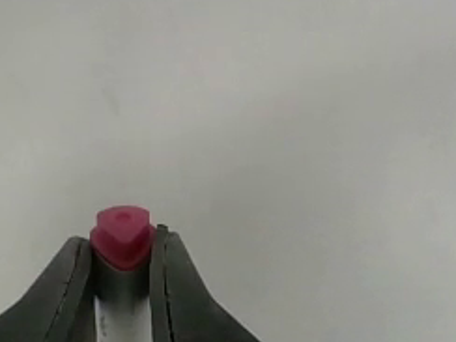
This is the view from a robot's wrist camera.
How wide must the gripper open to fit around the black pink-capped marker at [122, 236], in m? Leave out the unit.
0.012
